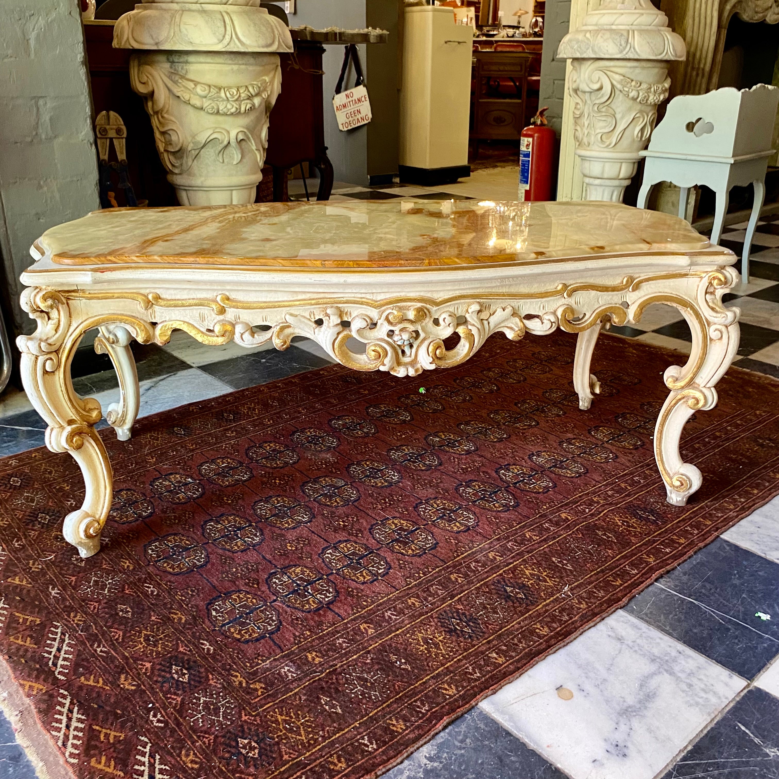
Operator: Which one's longer overall, the cabriole table leg near <70, 407> or the ornate coffee table near <361, 297>? Tell me briefly.
Robot: The ornate coffee table, by longest dimension.
Operator: What size is the polished marble top along its longest edge? Tell me briefly.
Robot: 1.18 meters or so.
